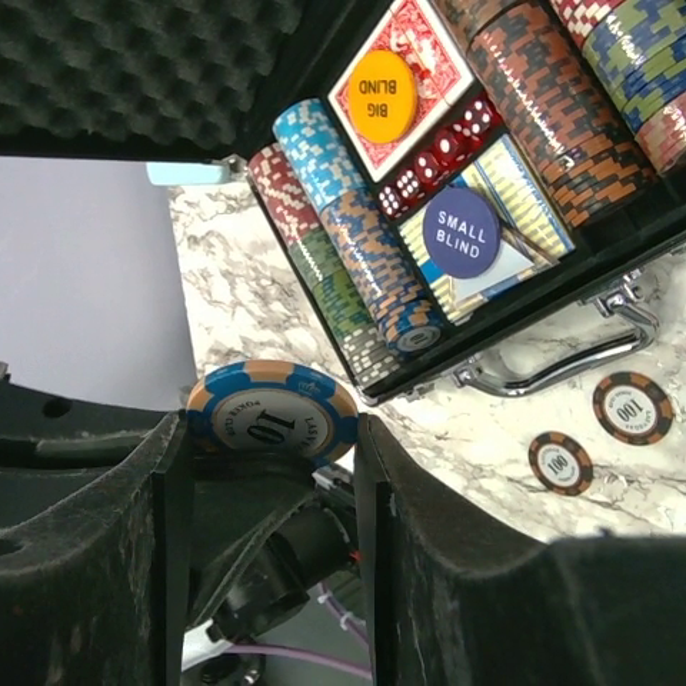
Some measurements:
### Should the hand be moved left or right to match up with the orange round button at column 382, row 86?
Right, judging by the image.

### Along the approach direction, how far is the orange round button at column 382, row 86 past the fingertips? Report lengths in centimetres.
24.5 centimetres ahead.

